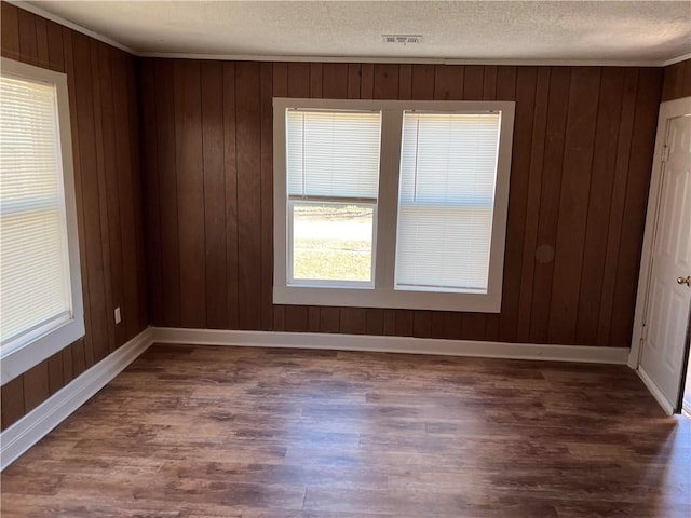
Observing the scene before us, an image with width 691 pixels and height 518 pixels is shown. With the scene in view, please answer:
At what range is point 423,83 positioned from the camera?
3.92m

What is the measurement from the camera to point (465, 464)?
9.15 feet

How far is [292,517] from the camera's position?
236cm

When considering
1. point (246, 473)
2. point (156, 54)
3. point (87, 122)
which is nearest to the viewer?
point (246, 473)

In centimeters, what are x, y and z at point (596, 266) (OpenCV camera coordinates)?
(196, 5, 408)

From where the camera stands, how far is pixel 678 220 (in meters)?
3.51

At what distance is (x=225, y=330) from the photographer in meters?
4.41

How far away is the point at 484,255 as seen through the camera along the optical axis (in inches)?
163

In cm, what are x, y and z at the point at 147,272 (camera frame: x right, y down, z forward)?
(-164, 11, 433)

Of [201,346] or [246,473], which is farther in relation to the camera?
[201,346]

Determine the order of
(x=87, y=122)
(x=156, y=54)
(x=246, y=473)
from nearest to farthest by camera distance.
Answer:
(x=246, y=473) → (x=87, y=122) → (x=156, y=54)

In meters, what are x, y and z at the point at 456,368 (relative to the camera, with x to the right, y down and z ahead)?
(0.86, 0.85, 4.04)

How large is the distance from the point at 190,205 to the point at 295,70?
4.41 feet

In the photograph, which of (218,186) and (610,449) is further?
(218,186)

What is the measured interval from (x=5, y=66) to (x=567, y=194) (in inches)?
145

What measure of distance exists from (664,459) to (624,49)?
2.49 meters

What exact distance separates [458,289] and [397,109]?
1495 mm

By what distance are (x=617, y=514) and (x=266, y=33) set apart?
318 cm

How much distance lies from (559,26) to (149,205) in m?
3.18

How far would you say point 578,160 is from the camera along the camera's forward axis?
3949 mm

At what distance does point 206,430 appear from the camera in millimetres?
3082

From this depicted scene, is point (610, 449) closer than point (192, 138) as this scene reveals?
Yes

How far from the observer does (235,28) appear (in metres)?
3.05
